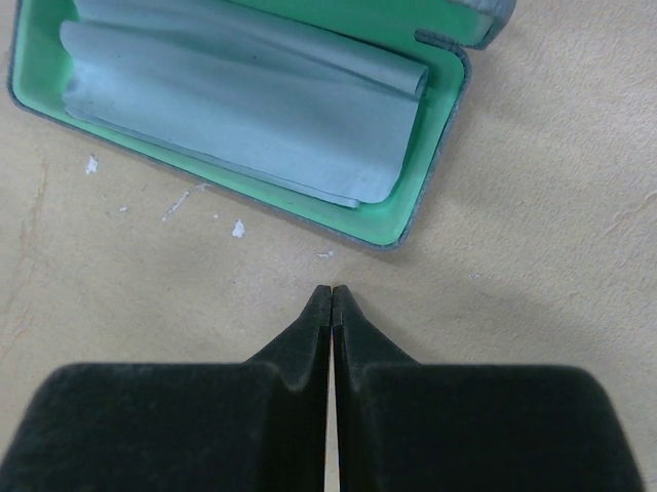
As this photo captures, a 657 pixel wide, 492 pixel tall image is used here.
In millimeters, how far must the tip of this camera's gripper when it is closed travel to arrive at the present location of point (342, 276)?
10

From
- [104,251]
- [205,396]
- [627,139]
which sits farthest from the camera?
[104,251]

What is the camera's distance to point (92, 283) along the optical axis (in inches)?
7.14

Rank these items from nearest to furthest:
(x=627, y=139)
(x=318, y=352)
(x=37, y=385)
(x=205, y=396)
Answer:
(x=205, y=396) < (x=318, y=352) < (x=627, y=139) < (x=37, y=385)

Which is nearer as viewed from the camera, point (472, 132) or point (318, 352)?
point (318, 352)

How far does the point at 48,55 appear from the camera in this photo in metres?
0.154

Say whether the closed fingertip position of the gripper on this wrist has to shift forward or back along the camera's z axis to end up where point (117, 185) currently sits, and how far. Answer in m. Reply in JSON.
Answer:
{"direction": "forward", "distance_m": 0.020}

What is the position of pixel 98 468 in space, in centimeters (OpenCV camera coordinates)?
(-1.8, 1.6, 3.0)

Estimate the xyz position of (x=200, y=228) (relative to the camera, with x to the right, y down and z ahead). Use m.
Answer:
(-0.055, -0.010, 0.165)

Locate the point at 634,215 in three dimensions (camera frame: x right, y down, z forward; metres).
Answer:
(0.099, -0.012, 0.131)

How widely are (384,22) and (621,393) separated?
0.149 meters

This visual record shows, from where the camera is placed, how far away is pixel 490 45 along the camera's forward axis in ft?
0.430

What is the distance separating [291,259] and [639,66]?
13.2 cm

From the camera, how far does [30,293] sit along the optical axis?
0.624 ft

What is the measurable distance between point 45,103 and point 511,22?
172mm

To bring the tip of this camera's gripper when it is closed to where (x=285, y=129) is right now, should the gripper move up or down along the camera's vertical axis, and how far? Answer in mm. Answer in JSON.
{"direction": "up", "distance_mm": 59}

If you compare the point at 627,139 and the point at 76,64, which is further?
the point at 76,64

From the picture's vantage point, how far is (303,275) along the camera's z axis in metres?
0.159

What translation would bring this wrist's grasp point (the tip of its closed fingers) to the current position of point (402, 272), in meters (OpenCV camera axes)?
(0.026, -0.008, 0.001)

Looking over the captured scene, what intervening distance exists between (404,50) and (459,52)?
0.053 feet

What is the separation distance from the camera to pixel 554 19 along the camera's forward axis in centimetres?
12.6

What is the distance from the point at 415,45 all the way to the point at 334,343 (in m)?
0.090

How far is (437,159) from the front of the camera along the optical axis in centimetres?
13.7

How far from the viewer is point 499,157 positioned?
13.7 centimetres

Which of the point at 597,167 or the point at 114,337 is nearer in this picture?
the point at 597,167

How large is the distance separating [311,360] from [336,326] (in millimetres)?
24

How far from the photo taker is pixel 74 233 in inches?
7.03
